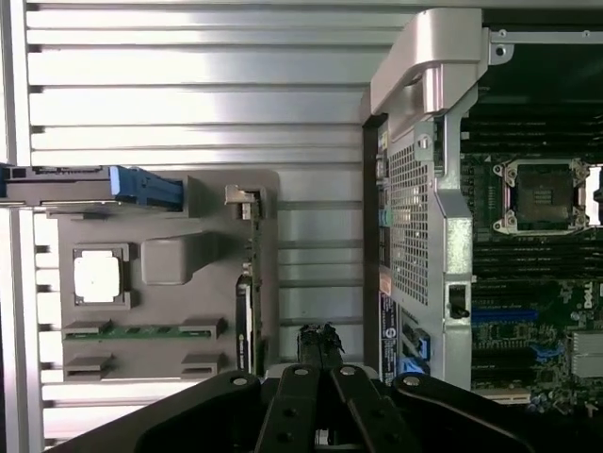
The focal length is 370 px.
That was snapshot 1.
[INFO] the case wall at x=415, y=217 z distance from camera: 264 mm.
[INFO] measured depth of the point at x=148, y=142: 373 mm.
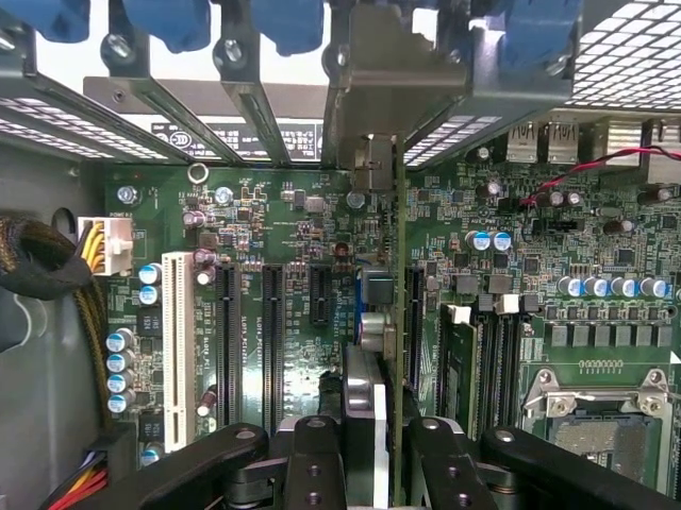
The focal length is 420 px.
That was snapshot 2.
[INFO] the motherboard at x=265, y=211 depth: 186 mm.
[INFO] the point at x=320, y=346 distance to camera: 192 mm.
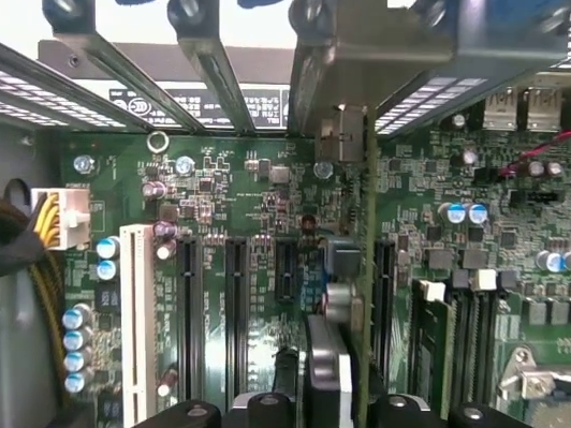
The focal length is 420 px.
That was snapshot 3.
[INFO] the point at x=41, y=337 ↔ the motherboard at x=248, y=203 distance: 103 mm.
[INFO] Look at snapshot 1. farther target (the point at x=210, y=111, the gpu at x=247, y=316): The point at x=210, y=111.
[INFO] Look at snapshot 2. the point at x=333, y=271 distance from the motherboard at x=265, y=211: 40 mm.
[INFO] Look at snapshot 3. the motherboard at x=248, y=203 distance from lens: 181 mm.
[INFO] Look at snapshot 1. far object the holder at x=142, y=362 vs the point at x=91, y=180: The holder at x=142, y=362.
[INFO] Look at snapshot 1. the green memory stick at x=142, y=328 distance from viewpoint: 361 mm.
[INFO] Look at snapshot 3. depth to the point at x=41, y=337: 176 mm.
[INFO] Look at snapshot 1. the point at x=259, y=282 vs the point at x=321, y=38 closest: The point at x=259, y=282.
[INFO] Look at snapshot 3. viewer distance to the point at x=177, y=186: 181 mm.
